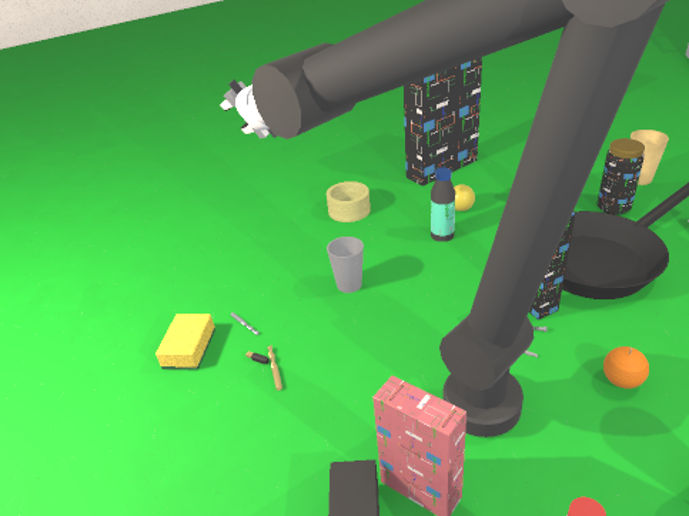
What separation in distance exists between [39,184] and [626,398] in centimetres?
144.1

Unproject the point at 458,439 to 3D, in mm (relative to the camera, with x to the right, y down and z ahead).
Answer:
(124, 197, 614)

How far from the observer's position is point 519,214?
56.1 cm

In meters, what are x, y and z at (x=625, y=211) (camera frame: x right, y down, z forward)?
(0.580, -0.095, 1.163)

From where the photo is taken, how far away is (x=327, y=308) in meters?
1.020

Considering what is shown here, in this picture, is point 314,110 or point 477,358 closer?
point 314,110

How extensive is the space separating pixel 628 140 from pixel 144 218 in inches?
41.27

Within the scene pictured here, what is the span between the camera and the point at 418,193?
1.316 m

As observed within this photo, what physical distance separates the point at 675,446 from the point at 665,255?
14.99 inches

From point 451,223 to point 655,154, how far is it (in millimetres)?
483

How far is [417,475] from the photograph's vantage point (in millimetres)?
666

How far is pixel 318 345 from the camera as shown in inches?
37.26

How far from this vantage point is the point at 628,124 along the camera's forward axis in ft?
4.948

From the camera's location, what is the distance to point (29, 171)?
1591 millimetres

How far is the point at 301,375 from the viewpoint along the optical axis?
896 mm
